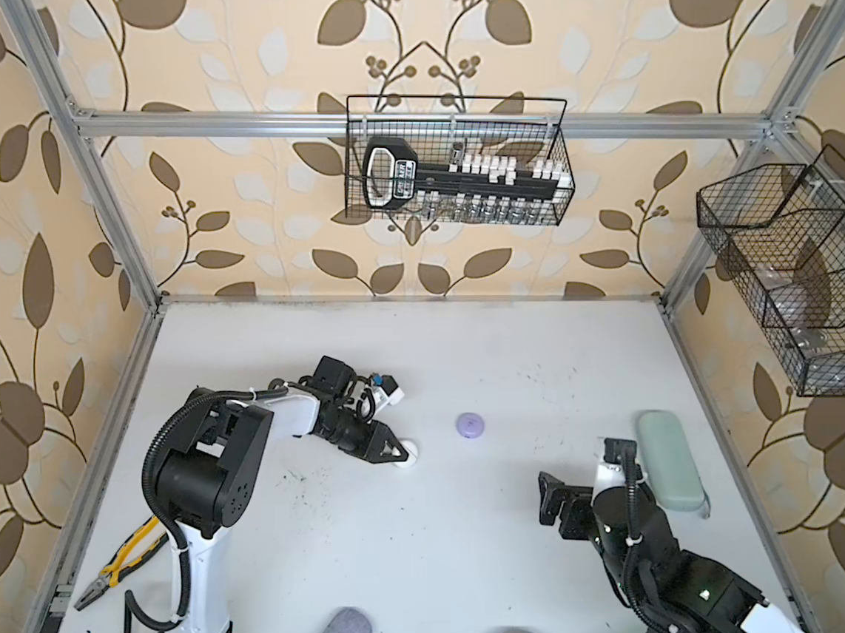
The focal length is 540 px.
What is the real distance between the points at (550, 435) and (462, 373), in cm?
20.9
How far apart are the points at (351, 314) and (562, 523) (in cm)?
66.7
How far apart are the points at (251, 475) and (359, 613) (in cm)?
36.9
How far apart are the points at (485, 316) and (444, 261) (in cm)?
15.2
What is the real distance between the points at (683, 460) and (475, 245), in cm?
56.5
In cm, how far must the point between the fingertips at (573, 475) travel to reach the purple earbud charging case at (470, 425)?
24.3
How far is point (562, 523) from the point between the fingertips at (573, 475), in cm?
11.0
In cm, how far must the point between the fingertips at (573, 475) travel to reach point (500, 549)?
18.9
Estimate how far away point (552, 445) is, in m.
0.998
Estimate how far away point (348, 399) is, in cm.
88.1
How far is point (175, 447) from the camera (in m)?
0.564
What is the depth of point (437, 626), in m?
0.803
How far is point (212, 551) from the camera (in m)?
0.585
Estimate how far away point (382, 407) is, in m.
0.911
